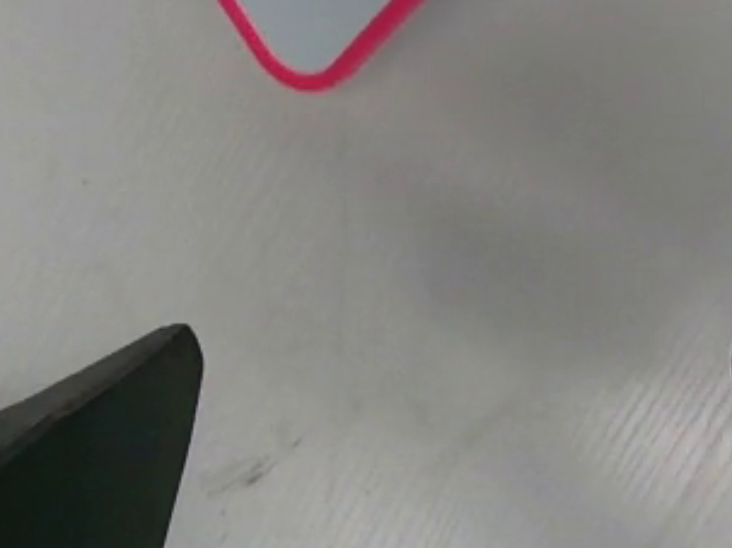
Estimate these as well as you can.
Between the spot at pixel (155, 486) and the spot at pixel (494, 199), what's closest to the camera?
Answer:
The spot at pixel (155, 486)
Between the spot at pixel (677, 418) and the spot at pixel (18, 467), what's closest to the camera?
Answer:
The spot at pixel (18, 467)
How far off is the spot at pixel (59, 18) from whoever took this picture? Measure in millimeters.
Answer:
346 millimeters
